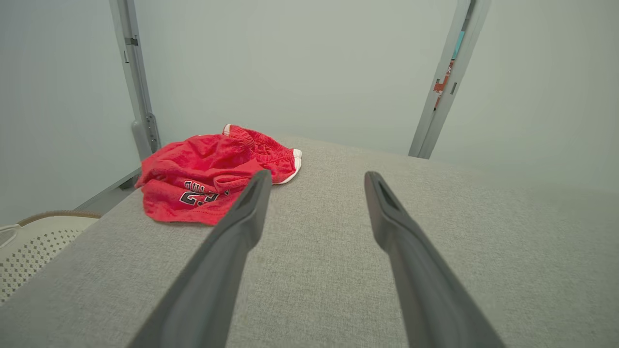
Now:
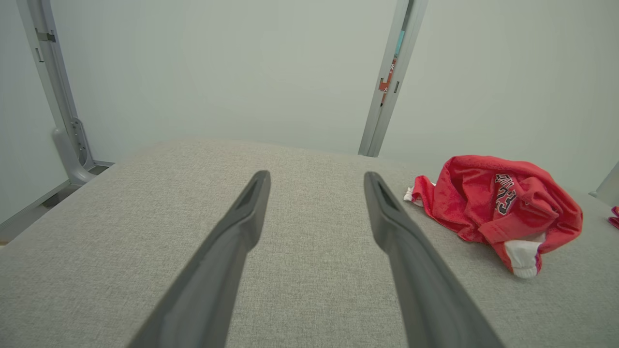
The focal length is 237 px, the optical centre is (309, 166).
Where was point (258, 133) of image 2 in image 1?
[308, 132]
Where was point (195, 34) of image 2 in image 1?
[257, 38]
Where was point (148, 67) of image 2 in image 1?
[214, 69]
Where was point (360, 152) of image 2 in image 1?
[410, 153]
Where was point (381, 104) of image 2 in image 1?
[435, 107]
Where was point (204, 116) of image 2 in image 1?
[260, 114]
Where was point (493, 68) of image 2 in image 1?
[565, 69]
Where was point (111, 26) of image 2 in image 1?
[185, 32]
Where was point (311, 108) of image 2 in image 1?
[361, 109]
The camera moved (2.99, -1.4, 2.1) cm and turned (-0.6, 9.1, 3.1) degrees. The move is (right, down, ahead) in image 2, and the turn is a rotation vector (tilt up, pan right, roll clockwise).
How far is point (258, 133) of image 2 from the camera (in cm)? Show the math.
Match in image 1: (308, 132)
Lens distortion: small
Without the rotation = (308, 132) rotated by (0.6, -9.1, -3.1) degrees = (268, 130)
Disparity in x = 268 − 258 = 10 px
Pixels from centre = 268 − 309 = -41 px
Depth = (focal length × move right − pixels from centre × move ahead) ÷ disparity = (237 × 2.99 − (-41) × 2.1) ÷ 10 = (708.63 − (-86.1)) ÷ 10 = 794.73 ÷ 10 = 79.5 cm
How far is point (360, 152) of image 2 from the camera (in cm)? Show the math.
Match in image 1: (410, 153)
Lens distortion: small
Without the rotation = (410, 153) rotated by (0.6, -9.1, -3.1) degrees = (367, 147)
Disparity in x = 367 − 360 = 7 px, too small to triangulate
Depth by eye ≈ 83.6 cm
